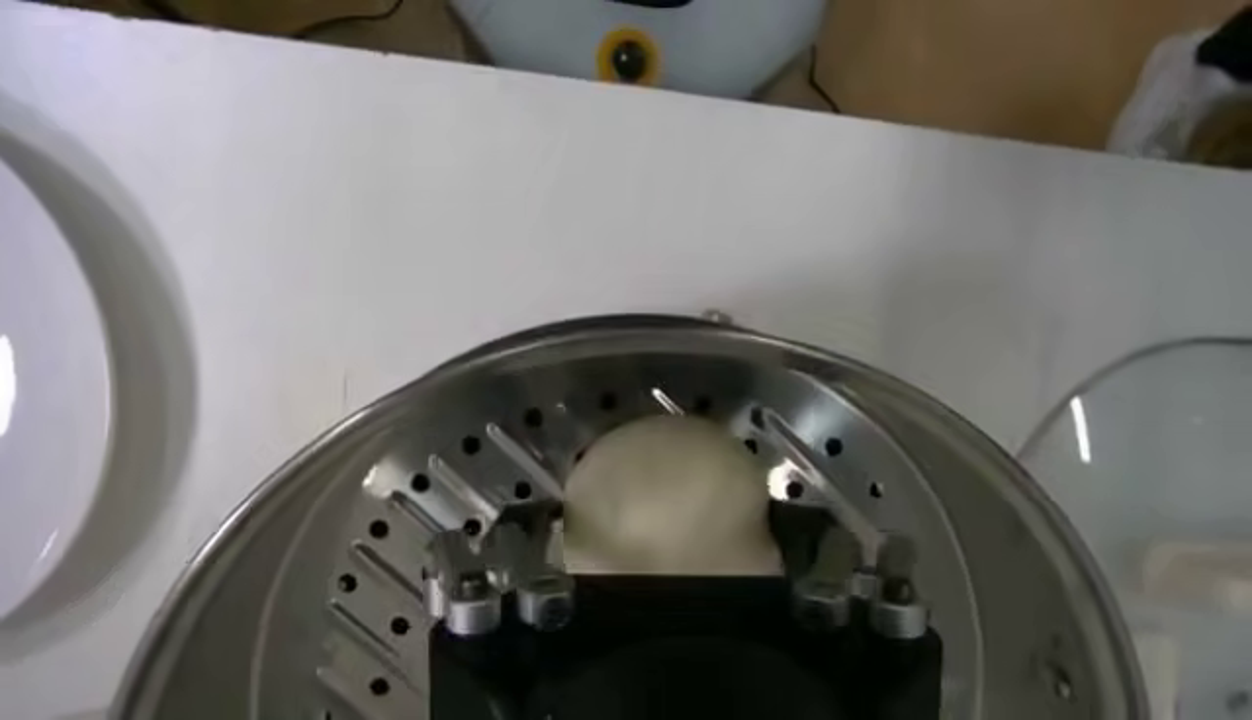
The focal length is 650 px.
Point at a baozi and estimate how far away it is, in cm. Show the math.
Position in the image: (662, 495)
Endpoints: (566, 495), (767, 495)
Apparent span = 767 - 566 = 201 px
True span ~ 7.2 cm
Distance = focal length * true span / apparent span = 650 * 7.2 / 201 = 23.3 cm
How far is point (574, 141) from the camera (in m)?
0.38
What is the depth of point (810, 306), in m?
0.40
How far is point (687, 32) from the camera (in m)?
0.87
